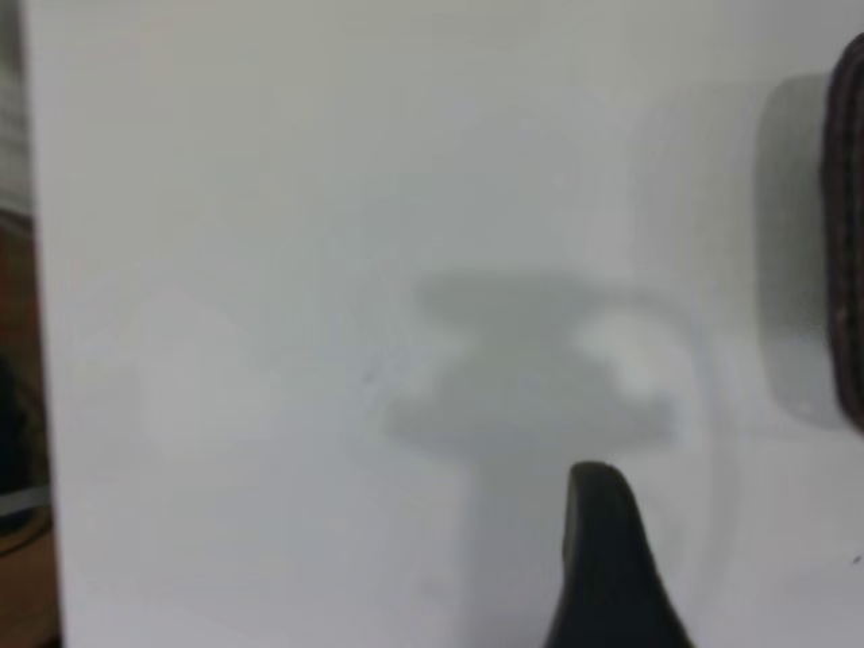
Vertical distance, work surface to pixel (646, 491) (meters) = 0.00
